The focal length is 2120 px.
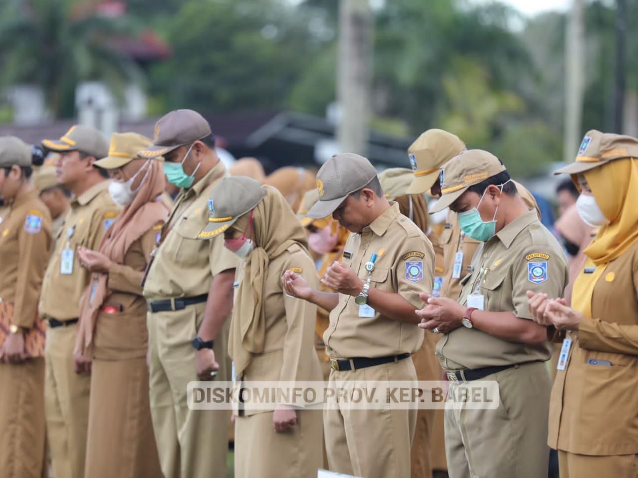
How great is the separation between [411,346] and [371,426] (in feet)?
1.73

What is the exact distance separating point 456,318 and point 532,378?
0.53 metres

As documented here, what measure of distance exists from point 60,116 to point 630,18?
21.9 metres

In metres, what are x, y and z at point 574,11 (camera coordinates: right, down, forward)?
(6.79, -6.06, 56.44)

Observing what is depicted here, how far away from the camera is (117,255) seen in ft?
48.5

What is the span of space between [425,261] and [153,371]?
333 cm

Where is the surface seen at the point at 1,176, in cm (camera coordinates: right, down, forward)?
(-251, -50, 1681)

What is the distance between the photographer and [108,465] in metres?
14.5

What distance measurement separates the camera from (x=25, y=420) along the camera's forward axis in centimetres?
1635

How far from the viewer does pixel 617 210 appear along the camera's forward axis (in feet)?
33.3

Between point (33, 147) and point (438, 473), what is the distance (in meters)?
4.37

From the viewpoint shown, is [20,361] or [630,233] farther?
[20,361]

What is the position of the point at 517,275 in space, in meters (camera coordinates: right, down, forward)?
(0.98, 0.18, 10.45)

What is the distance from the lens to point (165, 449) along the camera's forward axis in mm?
14012

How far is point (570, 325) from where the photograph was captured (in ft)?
32.2

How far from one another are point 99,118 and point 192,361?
28885mm

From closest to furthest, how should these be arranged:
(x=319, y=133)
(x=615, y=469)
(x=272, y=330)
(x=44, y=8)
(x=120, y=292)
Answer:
(x=615, y=469)
(x=272, y=330)
(x=120, y=292)
(x=319, y=133)
(x=44, y=8)

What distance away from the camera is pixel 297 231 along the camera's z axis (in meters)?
12.6

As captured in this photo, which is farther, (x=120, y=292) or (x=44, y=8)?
(x=44, y=8)

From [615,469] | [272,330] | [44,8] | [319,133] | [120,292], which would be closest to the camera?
[615,469]

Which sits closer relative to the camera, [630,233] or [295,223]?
[630,233]

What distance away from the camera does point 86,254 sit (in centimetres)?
1453

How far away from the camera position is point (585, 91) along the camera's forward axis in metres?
67.6
